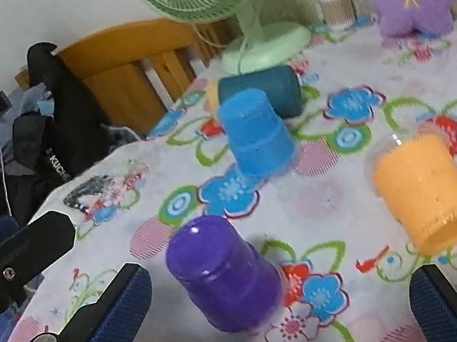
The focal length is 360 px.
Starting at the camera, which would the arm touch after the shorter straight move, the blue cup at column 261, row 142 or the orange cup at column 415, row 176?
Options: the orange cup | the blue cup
the orange cup
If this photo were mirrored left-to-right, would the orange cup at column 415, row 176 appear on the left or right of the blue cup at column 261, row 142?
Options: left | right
left
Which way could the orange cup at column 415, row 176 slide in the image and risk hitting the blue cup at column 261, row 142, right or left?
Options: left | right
left
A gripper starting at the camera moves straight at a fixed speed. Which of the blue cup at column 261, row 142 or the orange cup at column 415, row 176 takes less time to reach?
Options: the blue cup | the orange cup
the orange cup
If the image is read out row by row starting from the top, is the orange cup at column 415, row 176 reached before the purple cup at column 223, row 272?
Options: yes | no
yes
